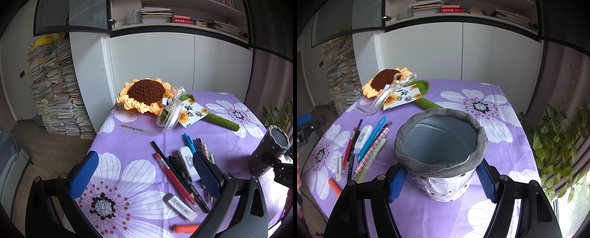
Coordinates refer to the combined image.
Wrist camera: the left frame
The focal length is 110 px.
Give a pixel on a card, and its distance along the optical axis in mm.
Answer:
[192,113], 297 mm

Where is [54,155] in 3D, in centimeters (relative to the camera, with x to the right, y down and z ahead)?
(-96.0, 36.8, 83.6)

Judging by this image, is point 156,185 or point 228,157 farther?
point 228,157

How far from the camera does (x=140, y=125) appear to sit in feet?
1.032

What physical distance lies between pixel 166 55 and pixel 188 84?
9.22 inches

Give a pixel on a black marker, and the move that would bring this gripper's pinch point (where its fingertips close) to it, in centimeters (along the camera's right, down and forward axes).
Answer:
[190,185], offset (7.4, 7.7, 2.7)

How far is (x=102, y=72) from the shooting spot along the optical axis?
1.957 ft

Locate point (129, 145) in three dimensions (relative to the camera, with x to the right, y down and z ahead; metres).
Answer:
(-0.043, 0.060, 0.256)

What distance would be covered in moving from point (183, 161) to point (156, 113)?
0.173 m

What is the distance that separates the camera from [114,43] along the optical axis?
0.546 metres

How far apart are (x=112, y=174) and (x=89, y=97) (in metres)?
0.657

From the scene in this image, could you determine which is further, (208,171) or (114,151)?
(114,151)

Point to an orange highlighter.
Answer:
[185, 228]

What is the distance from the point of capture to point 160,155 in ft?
0.732

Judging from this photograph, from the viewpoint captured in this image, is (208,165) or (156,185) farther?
(156,185)

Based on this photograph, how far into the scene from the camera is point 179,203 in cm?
13.3

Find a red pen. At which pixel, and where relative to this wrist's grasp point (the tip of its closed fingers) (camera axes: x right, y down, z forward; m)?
(174, 178), offset (0.047, 0.068, 0.042)

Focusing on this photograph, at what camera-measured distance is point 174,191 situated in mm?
159

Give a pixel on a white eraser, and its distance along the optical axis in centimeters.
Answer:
[180,207], 12.8 centimeters

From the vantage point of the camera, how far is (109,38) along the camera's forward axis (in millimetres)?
528

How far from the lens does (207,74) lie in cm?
62.8

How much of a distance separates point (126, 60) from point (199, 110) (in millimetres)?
533

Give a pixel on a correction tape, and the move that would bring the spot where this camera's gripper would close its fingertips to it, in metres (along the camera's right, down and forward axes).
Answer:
(188, 165), offset (0.076, 0.049, 0.052)
